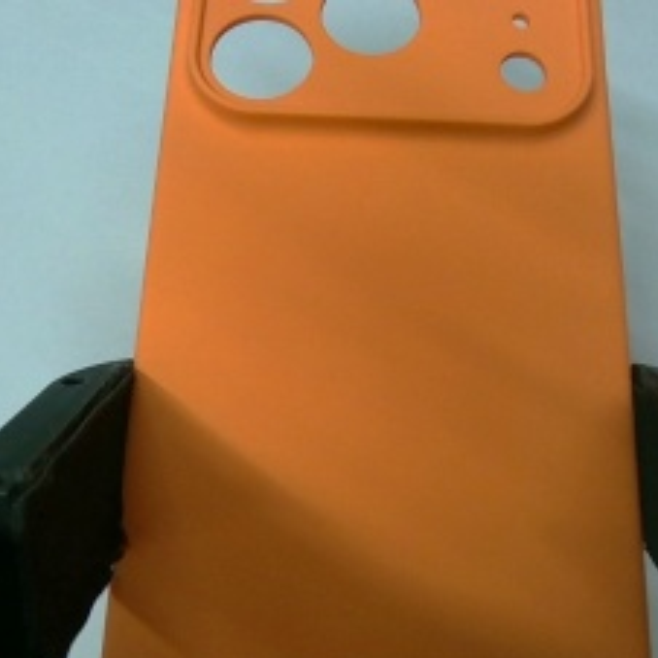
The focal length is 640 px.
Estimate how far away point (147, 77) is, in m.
0.191
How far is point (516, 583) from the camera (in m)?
0.075
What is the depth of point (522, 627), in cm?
7.4
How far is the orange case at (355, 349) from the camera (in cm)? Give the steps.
True size ≈ 6.4 cm
Edges: (138, 349), (624, 349)
Size in the image = 624 - 138 = 486 px
Distance = focal length * true size / size in the image = 640 * 6.4 / 486 = 8.4 cm
